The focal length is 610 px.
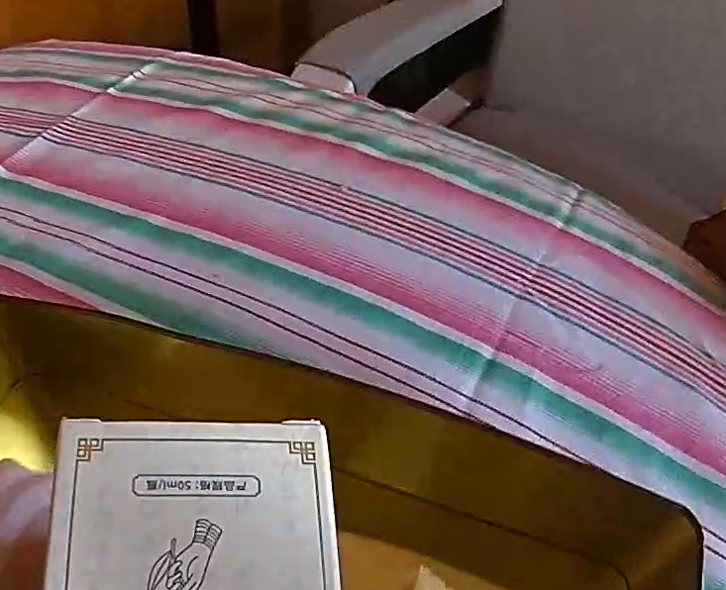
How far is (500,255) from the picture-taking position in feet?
1.037

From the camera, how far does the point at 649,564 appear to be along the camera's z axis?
7.06 inches

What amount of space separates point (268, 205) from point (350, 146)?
3.15 inches

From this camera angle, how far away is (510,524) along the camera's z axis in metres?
0.204

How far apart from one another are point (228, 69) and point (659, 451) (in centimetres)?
39.6

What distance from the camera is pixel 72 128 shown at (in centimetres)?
38.6

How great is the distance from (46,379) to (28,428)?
0.072 ft

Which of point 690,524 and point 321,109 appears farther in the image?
point 321,109

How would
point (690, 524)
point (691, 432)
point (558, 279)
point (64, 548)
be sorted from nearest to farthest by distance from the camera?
point (64, 548), point (690, 524), point (691, 432), point (558, 279)

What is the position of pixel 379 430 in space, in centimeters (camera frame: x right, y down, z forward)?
(0.6, 4.3, 19.5)

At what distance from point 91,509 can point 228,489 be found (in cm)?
2.4

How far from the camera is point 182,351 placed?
0.650ft

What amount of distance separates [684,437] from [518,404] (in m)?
0.086

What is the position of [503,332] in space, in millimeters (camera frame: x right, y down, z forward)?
(65, 14, 278)

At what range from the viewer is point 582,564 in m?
0.199

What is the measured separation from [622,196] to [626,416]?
597 millimetres

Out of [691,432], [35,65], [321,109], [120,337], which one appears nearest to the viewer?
[120,337]

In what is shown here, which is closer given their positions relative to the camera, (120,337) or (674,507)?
(674,507)

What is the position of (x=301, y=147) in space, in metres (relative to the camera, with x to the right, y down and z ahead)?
(-0.034, -0.093, 0.373)

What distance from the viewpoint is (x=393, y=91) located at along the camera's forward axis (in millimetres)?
963

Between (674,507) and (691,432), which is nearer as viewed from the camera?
(674,507)

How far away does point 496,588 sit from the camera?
19.3 cm

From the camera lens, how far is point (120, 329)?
20.0 cm
